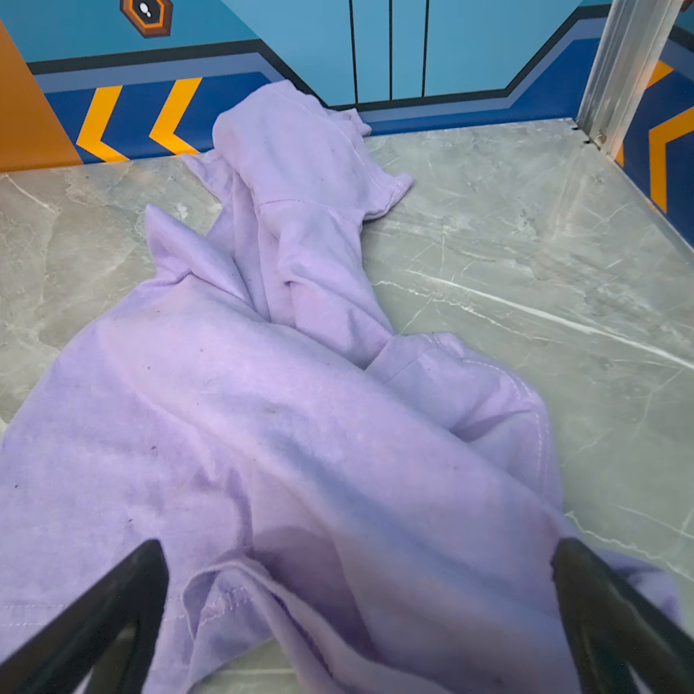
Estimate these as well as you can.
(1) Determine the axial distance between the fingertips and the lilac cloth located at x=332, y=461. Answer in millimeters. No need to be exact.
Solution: roughly 57 mm
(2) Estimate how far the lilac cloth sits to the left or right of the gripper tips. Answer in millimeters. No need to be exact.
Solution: 9 mm left
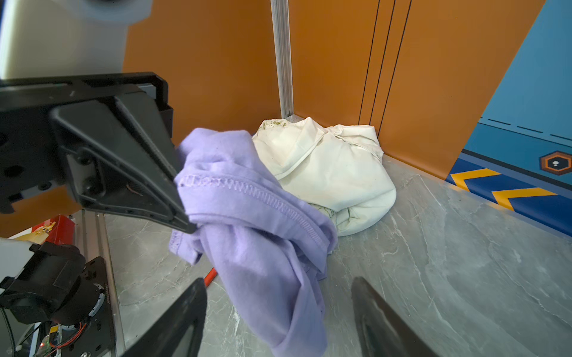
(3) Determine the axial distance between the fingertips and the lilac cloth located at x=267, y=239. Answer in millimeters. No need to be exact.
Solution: roughly 24 mm
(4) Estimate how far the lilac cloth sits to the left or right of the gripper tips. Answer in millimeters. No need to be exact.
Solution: 6 mm left
